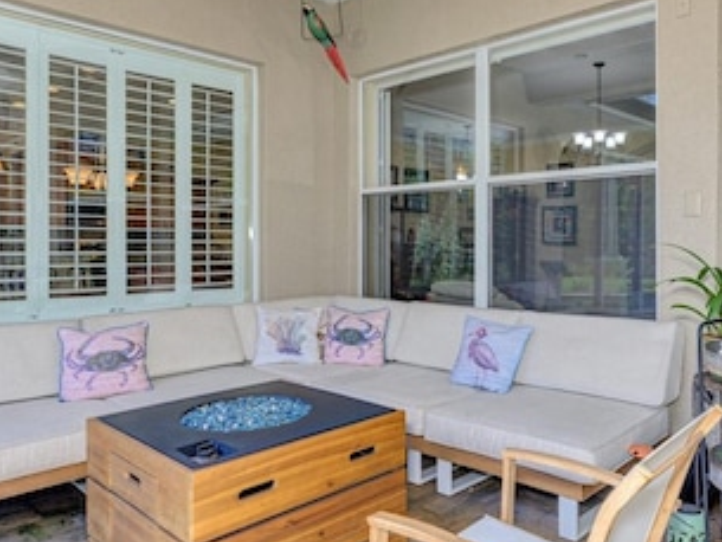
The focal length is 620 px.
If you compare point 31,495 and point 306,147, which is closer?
point 31,495

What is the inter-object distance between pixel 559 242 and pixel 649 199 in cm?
57

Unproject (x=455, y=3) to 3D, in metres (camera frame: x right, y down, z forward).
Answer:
(0.60, -1.68, 3.74)

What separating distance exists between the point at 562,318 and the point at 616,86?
129 centimetres

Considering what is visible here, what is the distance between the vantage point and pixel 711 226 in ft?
8.85

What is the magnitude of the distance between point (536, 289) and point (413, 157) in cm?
135

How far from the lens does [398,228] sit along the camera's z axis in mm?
4403

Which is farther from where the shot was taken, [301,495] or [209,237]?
[209,237]

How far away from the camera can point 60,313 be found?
364 centimetres

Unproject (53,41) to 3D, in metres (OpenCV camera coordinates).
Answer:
(-1.65, -1.27, 3.54)

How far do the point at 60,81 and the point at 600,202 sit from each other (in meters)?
3.03

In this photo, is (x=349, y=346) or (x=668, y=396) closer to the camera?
(x=668, y=396)

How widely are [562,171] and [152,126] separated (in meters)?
2.47

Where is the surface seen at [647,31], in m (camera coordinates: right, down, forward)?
(1.50, -1.25, 3.01)

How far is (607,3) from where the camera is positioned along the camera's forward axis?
3.02m

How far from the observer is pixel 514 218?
366 cm

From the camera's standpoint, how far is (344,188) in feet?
15.3

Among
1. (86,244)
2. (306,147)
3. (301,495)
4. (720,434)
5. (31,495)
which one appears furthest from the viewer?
(306,147)

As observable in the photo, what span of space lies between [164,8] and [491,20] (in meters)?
1.95

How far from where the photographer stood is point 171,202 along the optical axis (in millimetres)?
3998

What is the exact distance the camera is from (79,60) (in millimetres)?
3625

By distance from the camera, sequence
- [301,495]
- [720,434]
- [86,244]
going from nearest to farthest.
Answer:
[301,495], [720,434], [86,244]

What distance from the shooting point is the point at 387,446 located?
2.06m
